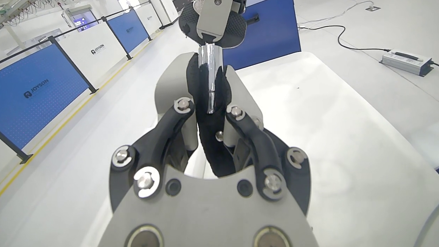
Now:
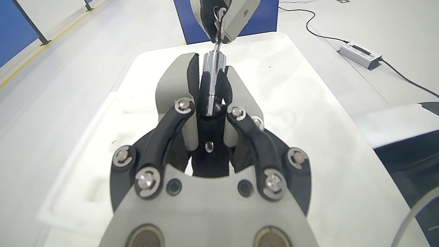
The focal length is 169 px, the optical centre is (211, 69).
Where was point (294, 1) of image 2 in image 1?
[319, 19]
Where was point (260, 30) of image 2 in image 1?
[284, 53]
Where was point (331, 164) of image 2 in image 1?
[382, 188]
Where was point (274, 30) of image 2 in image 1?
[299, 50]
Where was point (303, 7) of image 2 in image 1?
[331, 22]
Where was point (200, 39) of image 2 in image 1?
hidden
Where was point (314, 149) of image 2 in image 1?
[361, 172]
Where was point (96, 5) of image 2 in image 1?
[135, 53]
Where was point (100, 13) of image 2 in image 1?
[139, 60]
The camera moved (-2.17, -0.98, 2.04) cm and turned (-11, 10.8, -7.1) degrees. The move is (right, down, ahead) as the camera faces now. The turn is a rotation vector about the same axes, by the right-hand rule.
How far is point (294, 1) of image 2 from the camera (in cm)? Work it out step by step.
Same point in image 1: (319, 19)
Lens distortion: small
Without the rotation = (319, 19) rotated by (11, -10.8, 7.1) degrees = (291, 0)
Disparity in x = 291 - 294 = -3 px, too small to triangulate
Estimated depth ≈ 231.4 cm
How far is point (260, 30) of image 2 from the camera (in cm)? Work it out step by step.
Same point in image 1: (284, 53)
Lens distortion: small
Without the rotation = (284, 53) rotated by (11, -10.8, 7.1) degrees = (254, 28)
Disparity in x = 254 - 260 = -6 px, too small to triangulate
Estimated depth ≈ 71.2 cm
